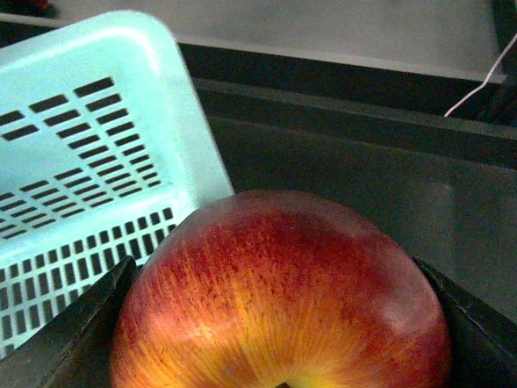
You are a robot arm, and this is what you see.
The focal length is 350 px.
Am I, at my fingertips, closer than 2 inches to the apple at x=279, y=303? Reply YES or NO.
YES
